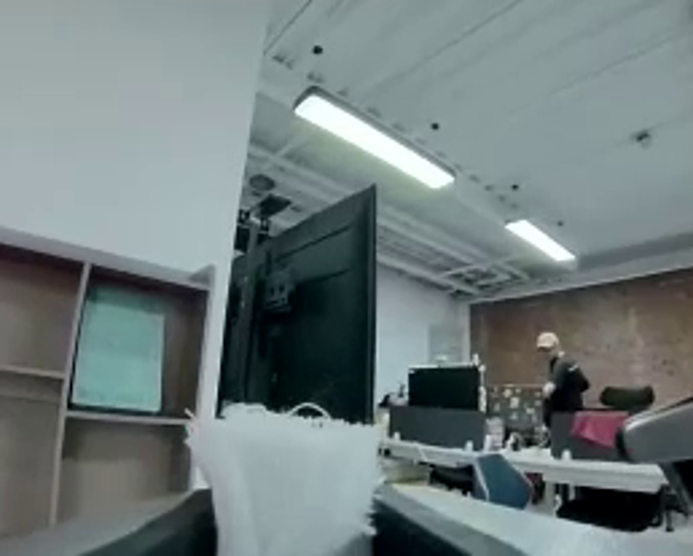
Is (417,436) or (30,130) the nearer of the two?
(30,130)

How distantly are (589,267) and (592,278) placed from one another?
14.0 cm

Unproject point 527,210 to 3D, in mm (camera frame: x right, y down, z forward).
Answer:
(1704, -634, 3703)

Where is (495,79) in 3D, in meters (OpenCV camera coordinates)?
(0.913, -1.192, 2.294)

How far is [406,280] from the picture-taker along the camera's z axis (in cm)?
470.7

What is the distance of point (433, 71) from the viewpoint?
2.27 m

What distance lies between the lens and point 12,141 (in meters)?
0.64

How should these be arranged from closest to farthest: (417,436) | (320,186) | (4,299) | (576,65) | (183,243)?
(4,299)
(183,243)
(576,65)
(417,436)
(320,186)

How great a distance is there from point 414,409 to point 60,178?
2460mm

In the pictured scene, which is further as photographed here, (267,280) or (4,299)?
(267,280)

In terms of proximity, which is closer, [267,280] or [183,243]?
[183,243]

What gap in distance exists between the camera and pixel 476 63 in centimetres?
219.1

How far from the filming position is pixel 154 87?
0.89 meters

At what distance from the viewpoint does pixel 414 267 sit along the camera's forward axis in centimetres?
452.5

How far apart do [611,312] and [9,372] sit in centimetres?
511.1

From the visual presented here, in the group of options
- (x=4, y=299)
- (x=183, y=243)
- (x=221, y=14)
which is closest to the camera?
(x=4, y=299)

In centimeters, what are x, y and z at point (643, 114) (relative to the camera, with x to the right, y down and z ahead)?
(199.9, -109.7, 237.5)

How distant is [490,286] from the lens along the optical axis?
5.13 meters

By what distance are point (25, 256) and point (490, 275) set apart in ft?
15.79

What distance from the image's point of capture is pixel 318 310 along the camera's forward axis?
4.138 feet

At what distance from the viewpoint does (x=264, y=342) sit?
1.39 metres

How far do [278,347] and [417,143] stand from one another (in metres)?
2.11

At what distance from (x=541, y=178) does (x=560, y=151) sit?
36.6cm
